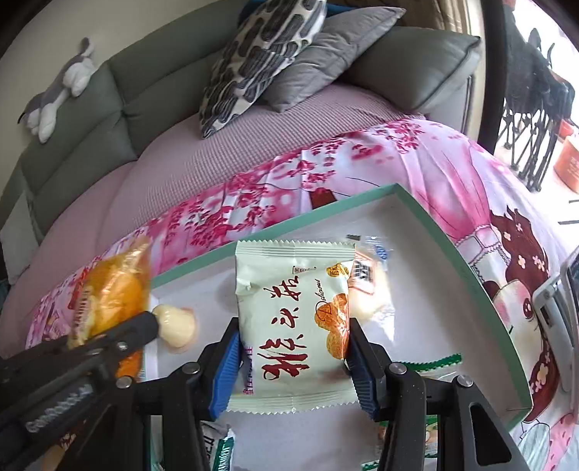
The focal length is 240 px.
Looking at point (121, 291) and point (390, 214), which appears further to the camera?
point (390, 214)

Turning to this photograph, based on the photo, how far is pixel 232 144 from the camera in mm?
405

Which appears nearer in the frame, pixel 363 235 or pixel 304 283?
pixel 304 283

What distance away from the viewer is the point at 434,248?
0.575ft

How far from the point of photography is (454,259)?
15.3 cm

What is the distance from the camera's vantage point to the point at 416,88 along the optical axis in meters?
0.346

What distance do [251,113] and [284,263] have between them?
17.48 inches

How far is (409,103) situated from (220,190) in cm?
38.5

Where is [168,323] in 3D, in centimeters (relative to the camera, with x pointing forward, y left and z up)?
(17.5, 10.5, -7.4)

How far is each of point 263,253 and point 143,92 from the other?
3.269 ft

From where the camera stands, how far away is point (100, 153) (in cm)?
71.0

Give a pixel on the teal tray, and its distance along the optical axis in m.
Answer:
(430, 224), 0.178 m

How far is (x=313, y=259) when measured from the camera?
0.394 ft

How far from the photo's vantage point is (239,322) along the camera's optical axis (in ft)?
0.339

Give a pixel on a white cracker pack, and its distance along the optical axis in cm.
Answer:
(293, 321), 9.9 cm

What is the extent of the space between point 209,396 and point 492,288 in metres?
0.215

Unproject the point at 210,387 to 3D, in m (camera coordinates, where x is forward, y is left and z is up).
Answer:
(0.064, 0.027, -0.050)

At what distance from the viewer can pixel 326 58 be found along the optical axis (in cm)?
39.0

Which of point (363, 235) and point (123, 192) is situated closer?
point (363, 235)
